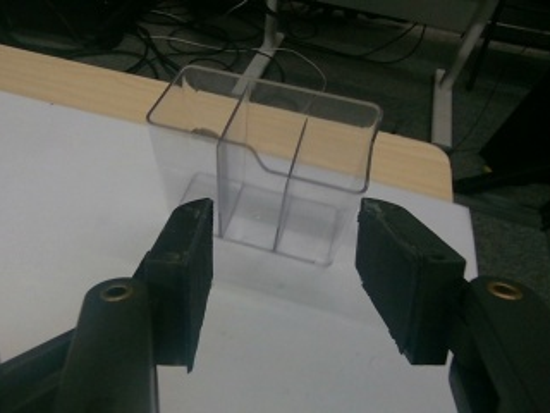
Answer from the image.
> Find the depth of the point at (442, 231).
0.31 metres
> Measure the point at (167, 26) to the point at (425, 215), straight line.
1.75 metres
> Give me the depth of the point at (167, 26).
1.72 metres
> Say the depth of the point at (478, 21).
1.35 metres
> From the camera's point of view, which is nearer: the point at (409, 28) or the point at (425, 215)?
the point at (425, 215)
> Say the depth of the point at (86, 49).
1.53 metres
